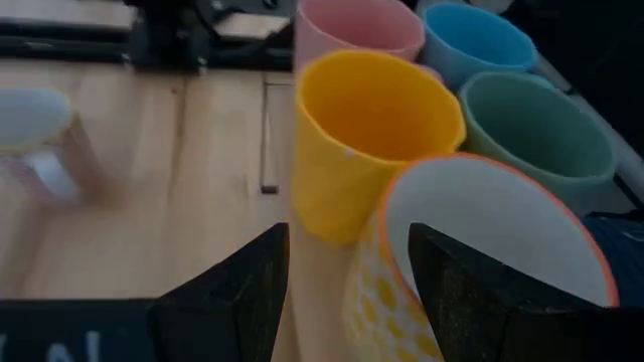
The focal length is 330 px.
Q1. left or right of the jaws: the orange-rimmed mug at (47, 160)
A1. left

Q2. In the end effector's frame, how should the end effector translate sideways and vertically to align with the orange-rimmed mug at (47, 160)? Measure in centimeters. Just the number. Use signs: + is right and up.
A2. [-25.4, -2.1]

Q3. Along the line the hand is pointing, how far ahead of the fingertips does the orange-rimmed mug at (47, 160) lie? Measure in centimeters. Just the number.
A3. 17.6

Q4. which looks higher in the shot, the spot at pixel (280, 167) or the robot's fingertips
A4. the spot at pixel (280, 167)

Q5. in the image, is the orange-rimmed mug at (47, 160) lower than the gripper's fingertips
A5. no

